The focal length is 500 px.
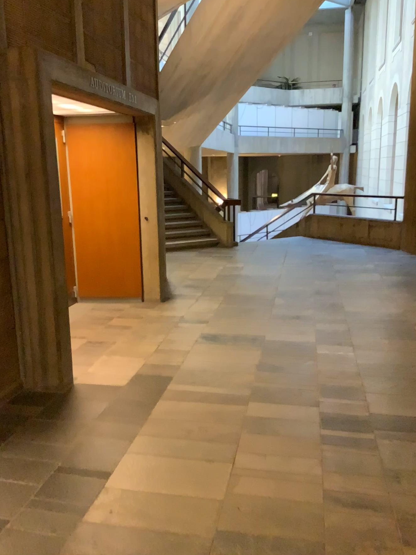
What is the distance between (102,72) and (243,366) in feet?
10.2

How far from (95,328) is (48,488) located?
2.46 metres

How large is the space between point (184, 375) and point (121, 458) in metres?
1.09

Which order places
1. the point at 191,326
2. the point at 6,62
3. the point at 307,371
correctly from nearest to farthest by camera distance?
the point at 6,62 → the point at 307,371 → the point at 191,326

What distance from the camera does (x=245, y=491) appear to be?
2.39 metres

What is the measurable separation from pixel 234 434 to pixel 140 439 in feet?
1.76

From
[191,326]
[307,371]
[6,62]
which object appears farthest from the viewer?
[191,326]

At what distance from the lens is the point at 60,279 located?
136 inches

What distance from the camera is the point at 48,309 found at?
11.3ft

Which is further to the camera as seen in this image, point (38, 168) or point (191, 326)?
point (191, 326)

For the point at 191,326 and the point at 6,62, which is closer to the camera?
the point at 6,62

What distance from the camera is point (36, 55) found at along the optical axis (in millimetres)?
3155

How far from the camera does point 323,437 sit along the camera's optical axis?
9.35 ft

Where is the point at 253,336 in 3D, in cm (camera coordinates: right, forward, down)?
(40, 450, 52)

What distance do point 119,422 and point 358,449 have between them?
1.39 metres

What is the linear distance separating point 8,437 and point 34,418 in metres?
0.24

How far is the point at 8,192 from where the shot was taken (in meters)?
3.18

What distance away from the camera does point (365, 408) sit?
3.16 m

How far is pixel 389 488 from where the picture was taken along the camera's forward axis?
240 centimetres

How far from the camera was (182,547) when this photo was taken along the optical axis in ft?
6.74

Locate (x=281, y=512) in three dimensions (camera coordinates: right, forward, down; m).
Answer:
(0.32, 2.24, 1.04)

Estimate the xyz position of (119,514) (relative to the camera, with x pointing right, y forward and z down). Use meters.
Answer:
(-0.40, 2.25, 1.06)
